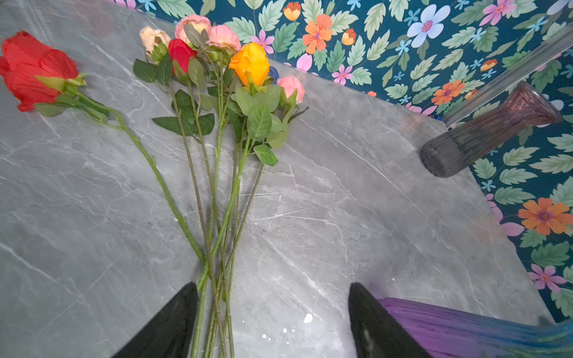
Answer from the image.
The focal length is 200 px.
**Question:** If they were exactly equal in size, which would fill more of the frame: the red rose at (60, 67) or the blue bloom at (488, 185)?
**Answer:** the red rose

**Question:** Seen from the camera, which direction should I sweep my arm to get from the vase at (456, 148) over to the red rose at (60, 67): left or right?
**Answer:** left

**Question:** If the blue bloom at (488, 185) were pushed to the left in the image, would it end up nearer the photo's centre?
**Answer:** yes

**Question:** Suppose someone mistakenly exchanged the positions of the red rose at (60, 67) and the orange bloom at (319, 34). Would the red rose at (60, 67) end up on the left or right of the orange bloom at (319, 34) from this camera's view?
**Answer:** right

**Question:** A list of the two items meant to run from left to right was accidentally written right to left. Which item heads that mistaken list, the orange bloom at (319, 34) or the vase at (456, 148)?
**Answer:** the vase

